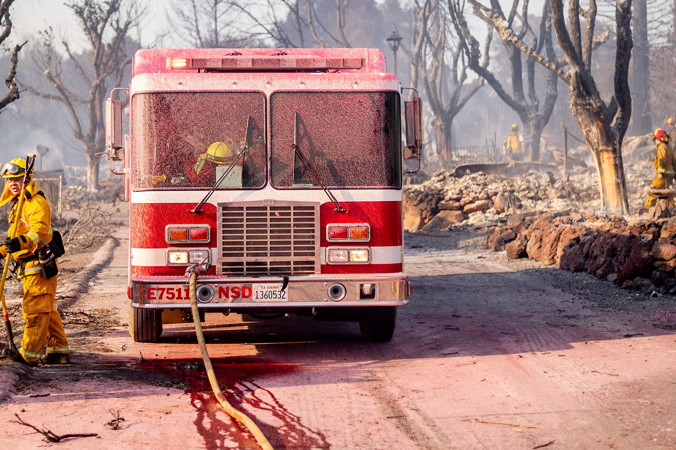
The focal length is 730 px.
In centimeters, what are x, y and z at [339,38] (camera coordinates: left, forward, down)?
(-13, 7500, -1907)

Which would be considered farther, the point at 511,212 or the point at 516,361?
the point at 511,212

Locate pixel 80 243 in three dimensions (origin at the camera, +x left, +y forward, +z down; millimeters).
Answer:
(5074, 14417, 369)

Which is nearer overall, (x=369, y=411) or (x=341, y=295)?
(x=369, y=411)

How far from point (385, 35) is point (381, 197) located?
7507 cm

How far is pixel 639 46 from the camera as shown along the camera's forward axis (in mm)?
43127

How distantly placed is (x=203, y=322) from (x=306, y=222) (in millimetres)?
2650

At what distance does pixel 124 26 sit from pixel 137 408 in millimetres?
33950

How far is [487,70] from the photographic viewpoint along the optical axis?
3008 centimetres

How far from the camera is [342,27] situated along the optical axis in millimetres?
35596

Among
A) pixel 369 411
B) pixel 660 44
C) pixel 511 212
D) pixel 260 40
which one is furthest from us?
pixel 660 44

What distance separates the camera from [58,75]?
33456 millimetres

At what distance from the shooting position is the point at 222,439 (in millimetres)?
4393

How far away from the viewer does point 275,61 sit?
22.1 feet

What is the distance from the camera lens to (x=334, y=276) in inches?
251

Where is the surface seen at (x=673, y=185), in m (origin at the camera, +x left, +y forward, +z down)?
(-7.23, 15.87, -0.85)

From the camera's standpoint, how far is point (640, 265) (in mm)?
9851

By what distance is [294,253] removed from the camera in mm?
6459

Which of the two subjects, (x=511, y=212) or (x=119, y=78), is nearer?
(x=511, y=212)

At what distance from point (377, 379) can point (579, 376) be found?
5.22 ft

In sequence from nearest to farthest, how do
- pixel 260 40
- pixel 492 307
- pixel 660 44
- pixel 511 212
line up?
1. pixel 492 307
2. pixel 511 212
3. pixel 260 40
4. pixel 660 44

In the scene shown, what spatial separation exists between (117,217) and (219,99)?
23008 millimetres

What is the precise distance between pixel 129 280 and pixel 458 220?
15286 millimetres
